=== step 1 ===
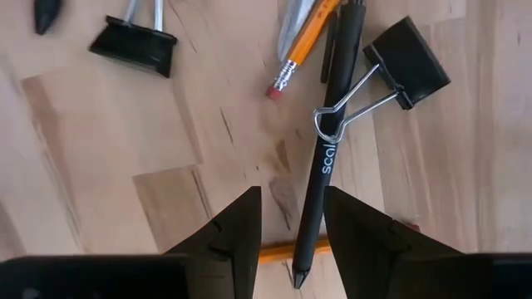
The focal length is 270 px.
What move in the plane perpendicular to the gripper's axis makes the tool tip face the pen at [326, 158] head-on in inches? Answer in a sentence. The horizontal and vertical correction to target the pen at [326, 158] is 0.6 in right and 0.3 in up.
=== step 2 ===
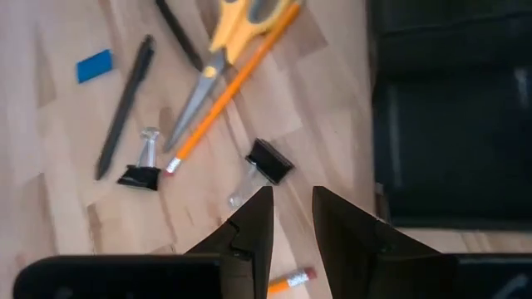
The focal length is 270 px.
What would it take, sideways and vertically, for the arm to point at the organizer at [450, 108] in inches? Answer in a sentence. For the TCP to aim directly at the organizer at [450, 108], the required in-plane correction is 4.1 in right and 0.8 in up.
